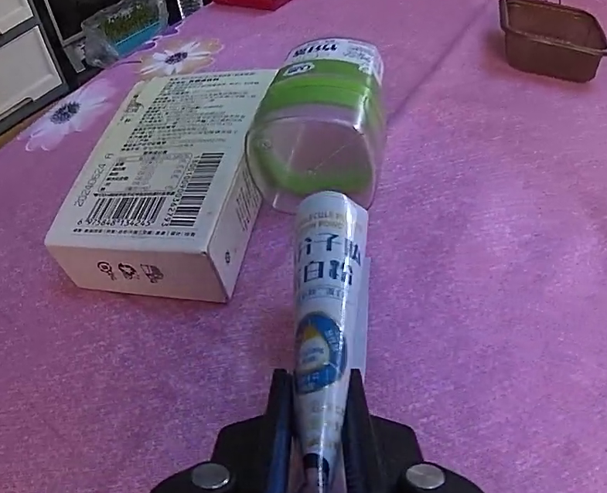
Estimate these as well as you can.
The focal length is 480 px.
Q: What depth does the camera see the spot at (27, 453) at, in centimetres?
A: Roughly 14.1 centimetres.
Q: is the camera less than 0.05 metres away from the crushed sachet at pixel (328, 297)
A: No.
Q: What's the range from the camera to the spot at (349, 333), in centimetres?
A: Roughly 11.0 centimetres.
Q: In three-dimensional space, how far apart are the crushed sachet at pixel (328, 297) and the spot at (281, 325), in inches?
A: Roughly 2.2 inches.
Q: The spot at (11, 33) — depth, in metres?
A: Roughly 0.891 metres.
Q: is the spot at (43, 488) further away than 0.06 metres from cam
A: Yes.
